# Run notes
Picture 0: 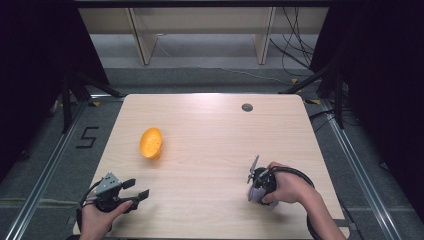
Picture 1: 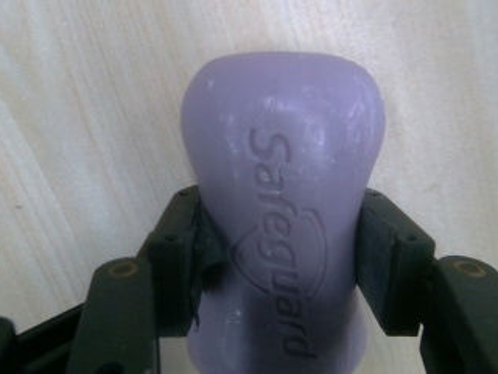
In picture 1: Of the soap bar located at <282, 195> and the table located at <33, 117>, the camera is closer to the soap bar.
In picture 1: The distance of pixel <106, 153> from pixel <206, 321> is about 6.6 centimetres.
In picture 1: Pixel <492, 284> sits 6.1 centimetres from the camera.
